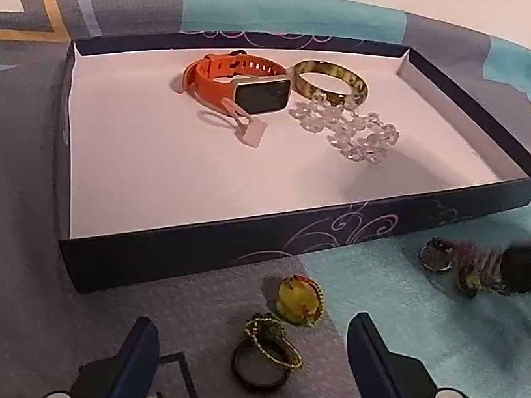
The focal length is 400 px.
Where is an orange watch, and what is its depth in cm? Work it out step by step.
Position in the image: (264, 90)
Endpoints: (183, 76), (291, 87)
Span in pixels = sqrt((291 - 183)^2 + (87 - 76)^2) = 109 px
True span: about 7.1 cm
Depth = focal length * true span / span in pixels = 400 * 7.1 / 109 = 26.1 cm
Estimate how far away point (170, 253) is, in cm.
15.0
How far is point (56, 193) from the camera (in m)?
0.142
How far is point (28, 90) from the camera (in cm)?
23.9
